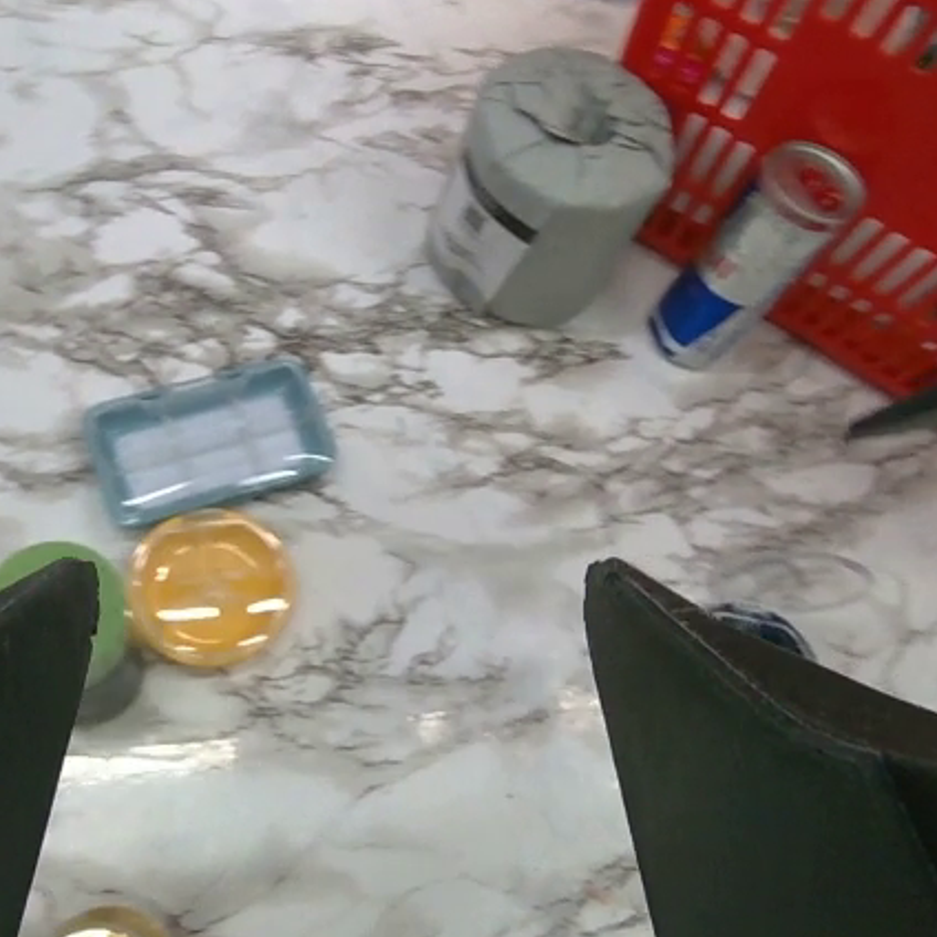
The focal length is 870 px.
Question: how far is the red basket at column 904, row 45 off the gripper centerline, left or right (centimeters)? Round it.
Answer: 24 cm right

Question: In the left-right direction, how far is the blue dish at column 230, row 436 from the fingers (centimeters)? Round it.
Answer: 7 cm left

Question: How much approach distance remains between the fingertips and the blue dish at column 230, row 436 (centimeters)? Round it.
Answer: 21 cm

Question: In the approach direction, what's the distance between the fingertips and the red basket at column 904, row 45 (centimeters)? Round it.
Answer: 30 cm

